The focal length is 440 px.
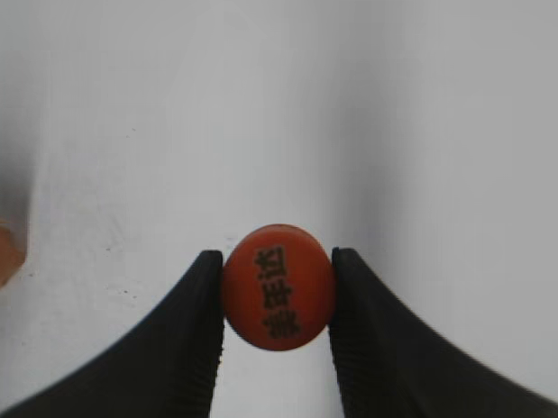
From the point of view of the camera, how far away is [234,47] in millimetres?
419

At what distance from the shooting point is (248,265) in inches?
4.07

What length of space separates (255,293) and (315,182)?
1.021 feet

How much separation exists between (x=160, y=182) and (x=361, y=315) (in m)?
0.354

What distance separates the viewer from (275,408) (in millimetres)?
401

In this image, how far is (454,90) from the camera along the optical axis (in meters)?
0.407

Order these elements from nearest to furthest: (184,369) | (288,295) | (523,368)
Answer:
(184,369) < (288,295) < (523,368)

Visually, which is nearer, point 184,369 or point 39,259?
point 184,369

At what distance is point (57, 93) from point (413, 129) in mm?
338

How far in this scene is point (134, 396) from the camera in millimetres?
62

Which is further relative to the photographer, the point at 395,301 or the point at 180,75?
the point at 180,75

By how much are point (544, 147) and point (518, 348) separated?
0.594 feet

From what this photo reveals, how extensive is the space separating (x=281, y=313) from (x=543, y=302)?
0.380 metres

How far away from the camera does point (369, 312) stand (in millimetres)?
86

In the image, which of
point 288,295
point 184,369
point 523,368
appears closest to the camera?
point 184,369

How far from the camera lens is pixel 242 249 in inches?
4.16

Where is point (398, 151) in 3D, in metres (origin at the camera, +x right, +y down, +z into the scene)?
(0.111, -0.053, 0.406)

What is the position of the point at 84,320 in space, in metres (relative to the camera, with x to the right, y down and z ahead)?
(-0.177, 0.101, 0.411)

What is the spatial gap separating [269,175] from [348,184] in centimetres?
7.3

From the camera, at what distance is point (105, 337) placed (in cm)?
41.0

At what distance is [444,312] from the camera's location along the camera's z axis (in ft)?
1.308

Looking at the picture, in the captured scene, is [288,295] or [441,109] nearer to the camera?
[288,295]

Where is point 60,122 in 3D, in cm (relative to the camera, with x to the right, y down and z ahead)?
(-20.7, -8.3, 42.2)
